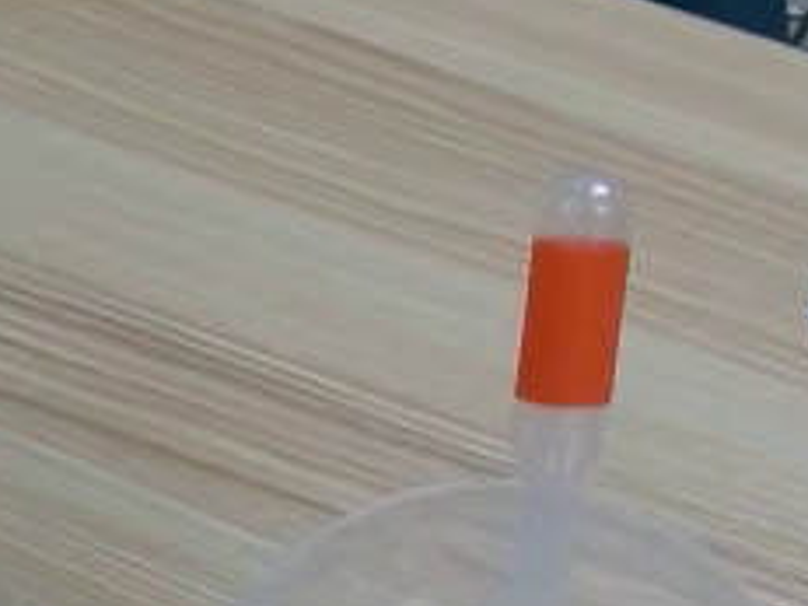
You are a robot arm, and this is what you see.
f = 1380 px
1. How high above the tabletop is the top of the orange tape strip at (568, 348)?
12.6 centimetres
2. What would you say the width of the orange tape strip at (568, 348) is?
1.2 centimetres
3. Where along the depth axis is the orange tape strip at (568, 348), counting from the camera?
17.3 centimetres
